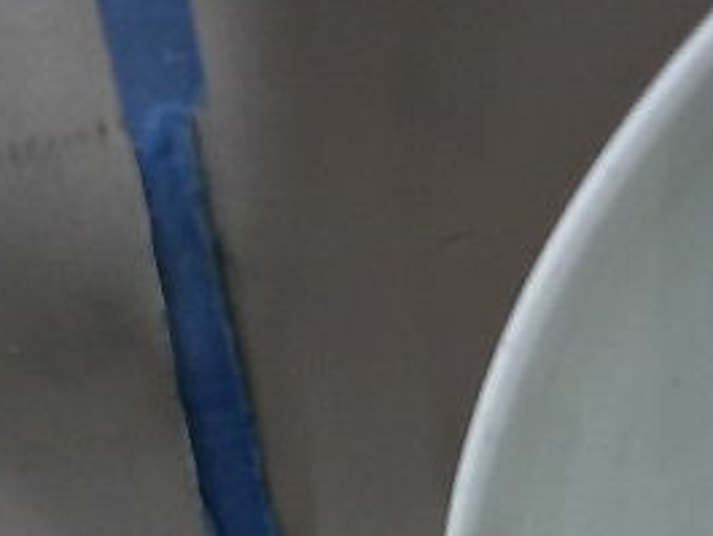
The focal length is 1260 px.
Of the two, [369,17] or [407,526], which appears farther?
[407,526]

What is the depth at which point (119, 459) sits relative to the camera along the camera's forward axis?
0.159m

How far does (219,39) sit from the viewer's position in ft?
0.470

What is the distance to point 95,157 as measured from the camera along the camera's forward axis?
147 mm

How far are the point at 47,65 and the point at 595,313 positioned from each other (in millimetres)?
68

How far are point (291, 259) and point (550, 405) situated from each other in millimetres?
35

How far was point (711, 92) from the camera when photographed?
0.465ft

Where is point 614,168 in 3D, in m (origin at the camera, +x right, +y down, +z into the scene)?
(0.030, -0.012, 0.146)

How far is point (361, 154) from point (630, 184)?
31 millimetres

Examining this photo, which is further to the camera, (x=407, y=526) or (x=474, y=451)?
(x=407, y=526)

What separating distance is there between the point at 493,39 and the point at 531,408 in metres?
0.043

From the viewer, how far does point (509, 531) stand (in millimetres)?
148

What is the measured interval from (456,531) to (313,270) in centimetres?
3.6

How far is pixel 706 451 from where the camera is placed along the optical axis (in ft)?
0.519

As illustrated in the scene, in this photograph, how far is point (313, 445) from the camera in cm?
16.1

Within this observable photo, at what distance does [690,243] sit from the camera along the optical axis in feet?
0.482

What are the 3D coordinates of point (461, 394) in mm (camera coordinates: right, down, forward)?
(13, 16, 160)

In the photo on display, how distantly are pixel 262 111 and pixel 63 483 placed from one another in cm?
5.4

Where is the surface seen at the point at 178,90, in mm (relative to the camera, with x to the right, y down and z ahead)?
(-20, -20, 145)

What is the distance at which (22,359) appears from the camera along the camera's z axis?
15.4 cm
